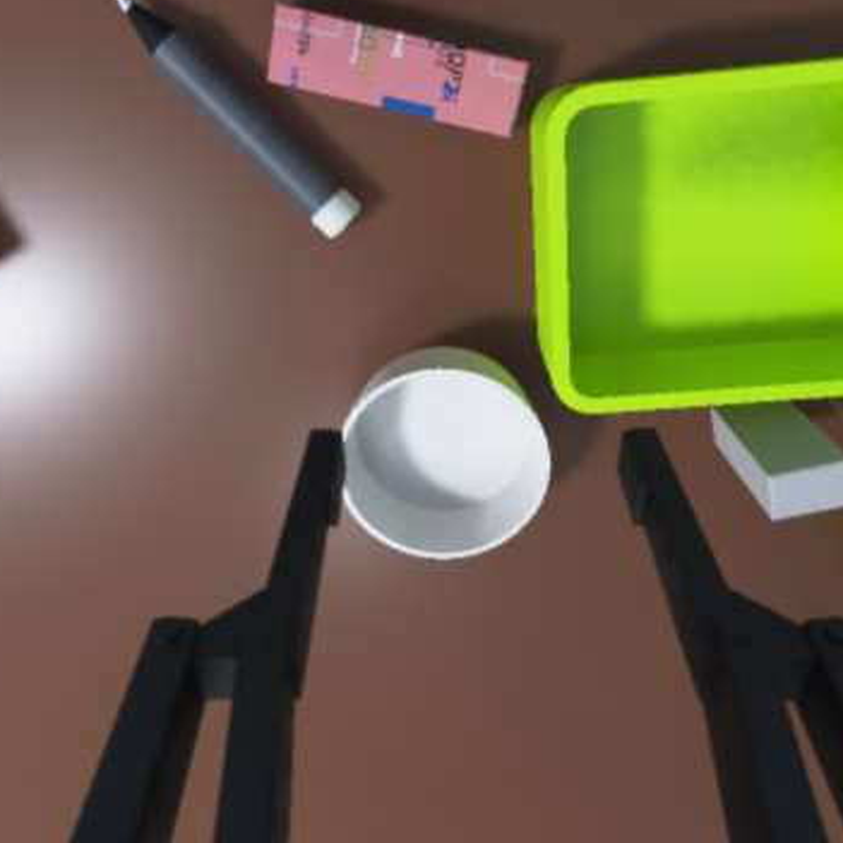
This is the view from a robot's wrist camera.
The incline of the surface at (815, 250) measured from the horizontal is 0 deg.
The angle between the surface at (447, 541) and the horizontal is 85 deg.
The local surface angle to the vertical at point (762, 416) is 0 deg.
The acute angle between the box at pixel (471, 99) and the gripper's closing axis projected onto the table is 13 deg.
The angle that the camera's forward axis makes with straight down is 25 deg.
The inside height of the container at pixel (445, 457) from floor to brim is 0.028 metres.
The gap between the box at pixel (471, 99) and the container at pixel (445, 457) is 0.081 metres.
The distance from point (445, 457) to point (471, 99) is 0.142 metres.
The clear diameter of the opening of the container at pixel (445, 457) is 0.077 metres.
